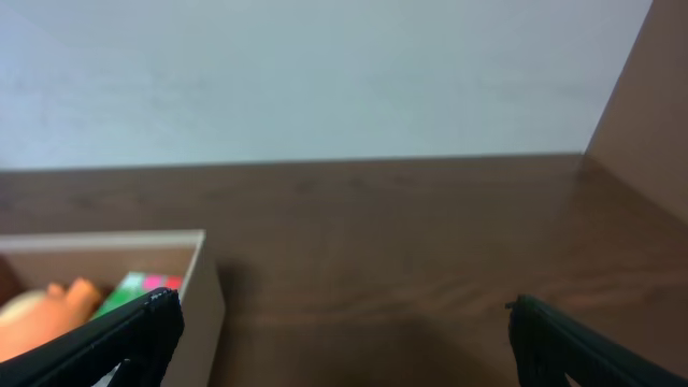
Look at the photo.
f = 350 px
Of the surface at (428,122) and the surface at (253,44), the surface at (253,44) is higher.
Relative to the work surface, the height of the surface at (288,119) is 0.077 m.
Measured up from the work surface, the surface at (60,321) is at 0.065 m.
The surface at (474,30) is 0.212 m above the work surface.
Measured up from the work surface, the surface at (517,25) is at 0.219 m.
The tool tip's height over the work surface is 0.209 m.
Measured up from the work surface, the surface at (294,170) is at 0.000 m.
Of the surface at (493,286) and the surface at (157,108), the surface at (493,286) is lower.
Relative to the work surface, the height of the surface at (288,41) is 0.199 m.
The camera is 0.290 m above the work surface.
